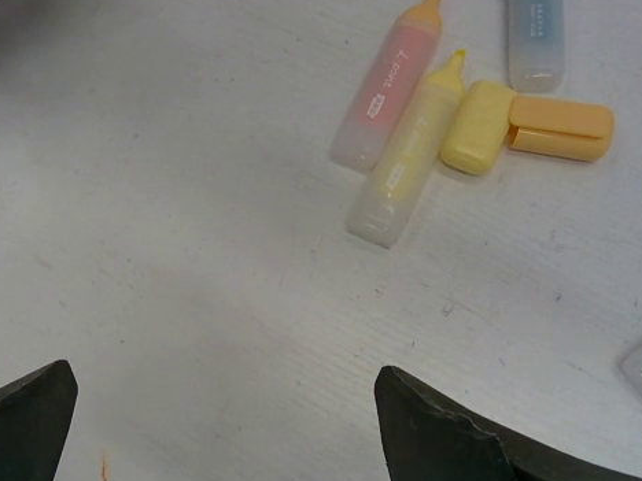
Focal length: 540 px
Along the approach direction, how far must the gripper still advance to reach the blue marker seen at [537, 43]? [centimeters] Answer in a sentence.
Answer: In the gripper's forward direction, the gap from the tips to the blue marker seen at [537, 43] measures 17.4 cm.
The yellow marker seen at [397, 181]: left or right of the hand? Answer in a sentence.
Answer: To bring the tool in line with the yellow marker seen at [397, 181], nudge it right.
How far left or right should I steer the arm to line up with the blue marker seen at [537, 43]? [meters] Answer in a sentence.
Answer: Seen from the wrist camera, the blue marker seen at [537, 43] is offset from the fingertips by 0.140 m right.
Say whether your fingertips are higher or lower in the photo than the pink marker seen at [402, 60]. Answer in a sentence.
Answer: The fingertips are lower in the photo.
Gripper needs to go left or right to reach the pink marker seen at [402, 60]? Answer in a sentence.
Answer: Aligning the TCP with the pink marker seen at [402, 60] requires a shift to the right.
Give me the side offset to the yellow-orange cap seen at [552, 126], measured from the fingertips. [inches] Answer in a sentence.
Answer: The lateral move that lines the hand up with the yellow-orange cap seen at [552, 126] is 5.5 in right.
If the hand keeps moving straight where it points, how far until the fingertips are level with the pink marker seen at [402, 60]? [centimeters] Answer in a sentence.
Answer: Ignoring sideways offset, the pink marker seen at [402, 60] is ahead of the fingertips along the gripper's pointing direction by 17.5 cm.
